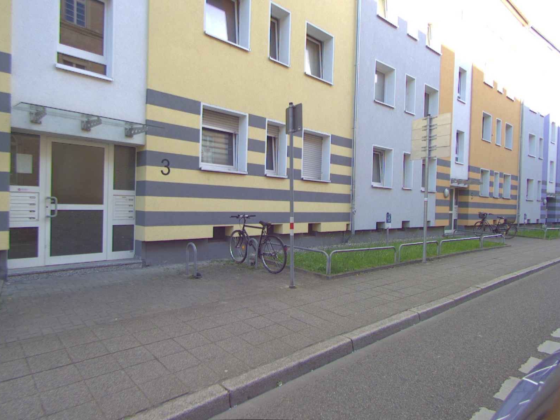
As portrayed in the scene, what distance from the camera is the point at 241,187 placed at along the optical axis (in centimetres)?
796

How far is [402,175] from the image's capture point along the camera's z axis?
42.7ft

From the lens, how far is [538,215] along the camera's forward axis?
24.1m

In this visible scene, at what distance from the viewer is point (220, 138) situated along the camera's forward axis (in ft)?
26.6

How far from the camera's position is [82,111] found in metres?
5.57

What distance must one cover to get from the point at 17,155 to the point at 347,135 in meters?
8.51

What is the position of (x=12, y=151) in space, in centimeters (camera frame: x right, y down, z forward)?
(-424, -89, 520)

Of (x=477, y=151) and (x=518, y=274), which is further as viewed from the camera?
(x=477, y=151)

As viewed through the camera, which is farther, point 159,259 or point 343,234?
point 343,234

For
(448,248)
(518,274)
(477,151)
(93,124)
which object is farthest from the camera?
(477,151)

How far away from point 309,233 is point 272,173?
2.50 meters

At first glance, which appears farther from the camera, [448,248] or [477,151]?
[477,151]

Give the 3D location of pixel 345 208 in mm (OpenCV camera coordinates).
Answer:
(2029, -40, 10972)

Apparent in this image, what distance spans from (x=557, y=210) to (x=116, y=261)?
31.0 metres

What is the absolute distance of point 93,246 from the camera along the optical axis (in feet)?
20.0

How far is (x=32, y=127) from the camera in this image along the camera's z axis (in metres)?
5.07

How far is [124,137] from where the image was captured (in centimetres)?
608

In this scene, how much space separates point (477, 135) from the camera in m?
17.5

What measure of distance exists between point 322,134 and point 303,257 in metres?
4.25

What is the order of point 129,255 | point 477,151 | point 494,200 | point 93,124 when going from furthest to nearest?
1. point 494,200
2. point 477,151
3. point 129,255
4. point 93,124

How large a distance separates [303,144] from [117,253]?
5.62 metres

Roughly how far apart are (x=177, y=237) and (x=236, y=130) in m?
2.90

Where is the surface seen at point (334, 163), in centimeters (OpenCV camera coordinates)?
(162, -135, 1049)
